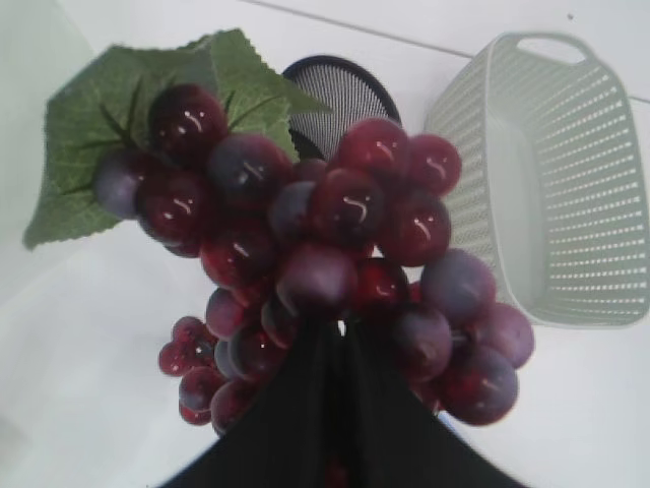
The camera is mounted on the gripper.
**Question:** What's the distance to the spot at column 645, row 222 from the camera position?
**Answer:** 39 centimetres

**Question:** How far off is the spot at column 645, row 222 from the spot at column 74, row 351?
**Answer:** 41 centimetres

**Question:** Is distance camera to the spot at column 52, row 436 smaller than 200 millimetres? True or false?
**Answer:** false

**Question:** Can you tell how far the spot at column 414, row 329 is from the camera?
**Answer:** 11 centimetres

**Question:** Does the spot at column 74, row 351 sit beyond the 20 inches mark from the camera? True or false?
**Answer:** false

